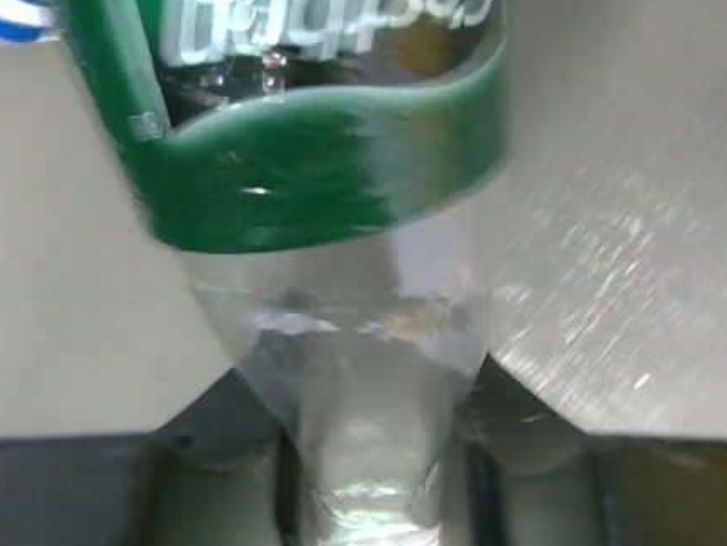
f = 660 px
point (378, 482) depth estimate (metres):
0.10
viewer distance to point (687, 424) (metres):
0.18
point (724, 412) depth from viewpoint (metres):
0.17
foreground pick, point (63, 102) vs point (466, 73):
point (466, 73)
